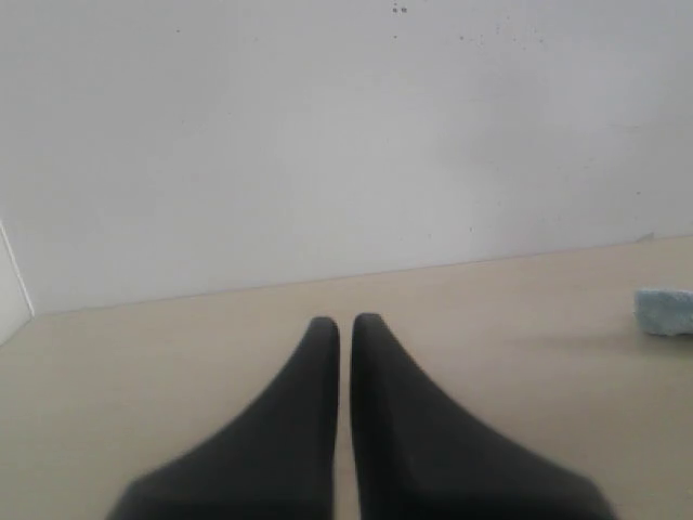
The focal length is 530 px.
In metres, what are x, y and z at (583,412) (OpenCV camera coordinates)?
(0.187, 0.138, 0.422)

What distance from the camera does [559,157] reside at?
0.655 metres

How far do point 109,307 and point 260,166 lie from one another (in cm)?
28.6

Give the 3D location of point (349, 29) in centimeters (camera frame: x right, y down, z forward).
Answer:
(0.5, -23.2, 60.3)

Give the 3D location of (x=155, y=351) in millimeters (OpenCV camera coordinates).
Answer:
(-209, 128, 594)

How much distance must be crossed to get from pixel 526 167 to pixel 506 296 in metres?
0.166

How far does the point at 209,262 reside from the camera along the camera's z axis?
709 mm

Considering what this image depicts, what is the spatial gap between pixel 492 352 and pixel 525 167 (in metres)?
0.260

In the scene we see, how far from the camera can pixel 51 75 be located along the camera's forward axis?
2.043 ft

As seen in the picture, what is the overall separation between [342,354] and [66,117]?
64.9 cm

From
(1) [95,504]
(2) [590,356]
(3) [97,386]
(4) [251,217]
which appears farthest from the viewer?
(4) [251,217]

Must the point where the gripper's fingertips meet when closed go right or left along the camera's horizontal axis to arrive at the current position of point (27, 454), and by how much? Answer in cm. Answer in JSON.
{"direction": "left", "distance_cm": 27.1}

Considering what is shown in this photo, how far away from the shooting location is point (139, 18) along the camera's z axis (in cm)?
60.0

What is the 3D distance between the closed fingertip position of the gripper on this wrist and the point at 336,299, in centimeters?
54.1

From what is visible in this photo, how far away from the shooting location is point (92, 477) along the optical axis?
0.420m

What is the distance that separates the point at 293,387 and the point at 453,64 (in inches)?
23.31

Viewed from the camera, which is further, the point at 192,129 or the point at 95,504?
the point at 192,129

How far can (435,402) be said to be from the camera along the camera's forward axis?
3.13 inches

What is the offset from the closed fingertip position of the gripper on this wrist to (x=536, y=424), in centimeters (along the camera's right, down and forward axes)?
(14.7, 11.4, 29.6)

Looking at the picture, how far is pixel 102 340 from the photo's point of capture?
635 millimetres

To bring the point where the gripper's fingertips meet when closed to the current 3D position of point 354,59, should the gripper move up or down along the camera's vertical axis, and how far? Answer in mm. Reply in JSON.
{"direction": "up", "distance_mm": 235}

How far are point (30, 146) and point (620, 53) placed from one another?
2.305 feet

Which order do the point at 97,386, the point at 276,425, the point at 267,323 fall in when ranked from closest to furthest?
1. the point at 276,425
2. the point at 97,386
3. the point at 267,323

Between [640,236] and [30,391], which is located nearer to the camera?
[30,391]

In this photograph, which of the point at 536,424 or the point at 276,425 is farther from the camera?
the point at 536,424

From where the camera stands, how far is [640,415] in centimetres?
41.1

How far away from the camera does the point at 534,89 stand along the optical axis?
62.6 cm
